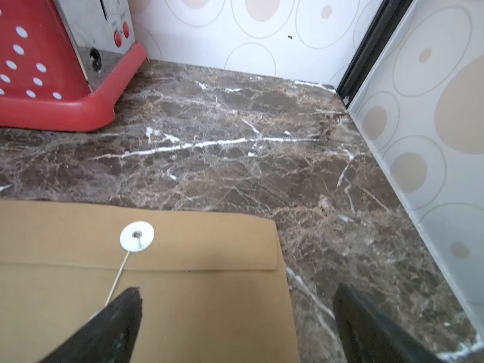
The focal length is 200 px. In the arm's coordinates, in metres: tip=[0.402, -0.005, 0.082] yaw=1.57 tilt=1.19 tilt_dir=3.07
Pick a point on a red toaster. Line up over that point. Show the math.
Red toaster: pixel (45, 59)
Going straight down, the gripper lands at: (224, 321)
Error right in the picture ≈ -0.165 m
Error up in the picture ≈ 0.152 m
Picture right, in the arm's axes = (cos(yaw), sin(yaw)) = (cos(1.57), sin(1.57)) = (0.001, 1.000)
Picture up, in the arm's axes = (-sin(yaw), cos(yaw)) = (-1.000, 0.001)
Move = error right × picture right + error up × picture up = -0.165 × (0.001, 1.000) + 0.152 × (-1.000, 0.001) = (-0.152, -0.165) m
Goal = tip + move = (0.402, -0.005) + (-0.152, -0.165) = (0.250, -0.170) m
Distance to move = √((-0.152)² + (-0.165)²) = 0.224 m
Lined up before the move (within 0.02 m)? 0.224 ≥ 0.02, so no
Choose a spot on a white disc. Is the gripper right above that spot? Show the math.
White disc: pixel (140, 230)
Going straight down, the gripper lands at: (224, 321)
Error right in the picture ≈ -0.075 m
Error up in the picture ≈ 0.058 m
Picture right, in the arm's axes = (cos(yaw), sin(yaw)) = (cos(1.57), sin(1.57)) = (0.001, 1.000)
Picture up, in the arm's axes = (-sin(yaw), cos(yaw)) = (-1.000, 0.001)
Move = error right × picture right + error up × picture up = -0.075 × (0.001, 1.000) + 0.058 × (-1.000, 0.001) = (-0.058, -0.075) m
Goal = tip + move = (0.402, -0.005) + (-0.058, -0.075) = (0.344, -0.080) m
Distance to move = √((-0.058)² + (-0.075)²) = 0.095 m
Lined up (within 0.02 m)? 0.095 ≥ 0.02, so no
